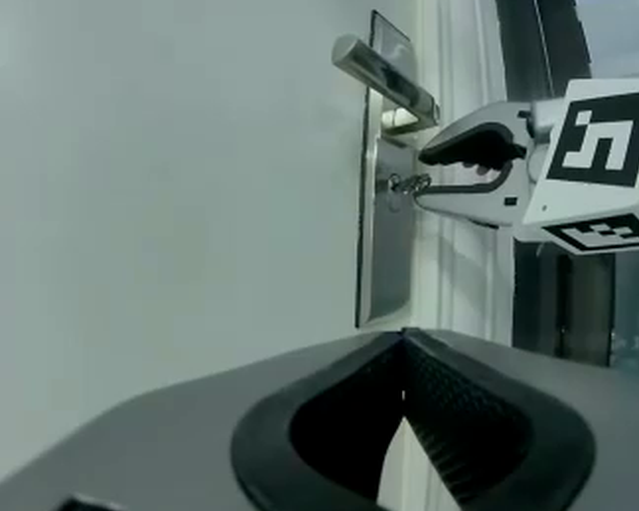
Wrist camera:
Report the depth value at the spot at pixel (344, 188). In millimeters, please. 254 millimeters
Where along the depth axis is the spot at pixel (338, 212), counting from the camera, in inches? 9.9 inches
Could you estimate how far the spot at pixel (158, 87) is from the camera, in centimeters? 15.8 centimeters
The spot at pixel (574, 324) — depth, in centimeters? 47.9 centimeters
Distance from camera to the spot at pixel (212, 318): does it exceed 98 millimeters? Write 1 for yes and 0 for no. 1
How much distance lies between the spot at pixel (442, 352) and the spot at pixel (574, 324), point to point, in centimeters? 62.6 centimeters
